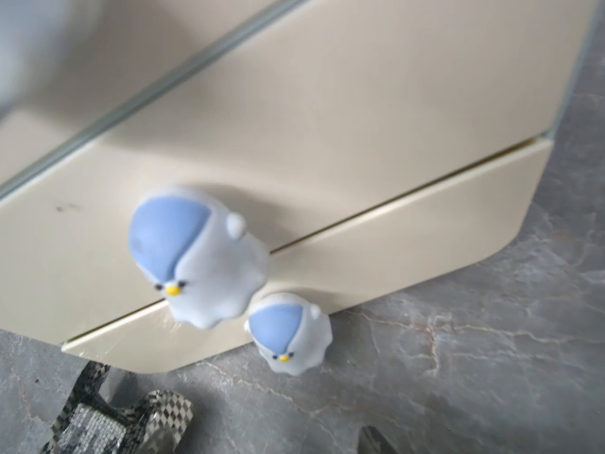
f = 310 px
- If you faced the camera, which of your ears, left or right, would be farther from the bottom drawer at pixel x=448, y=223?
= right
- Moving the bottom drawer at pixel x=448, y=223 which way, right or left, would make it more off-centre in the picture?
= right
- To centre the plush bird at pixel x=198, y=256 in a zoomed-in view, which direction should the image itself be dragged, right or left?
= right
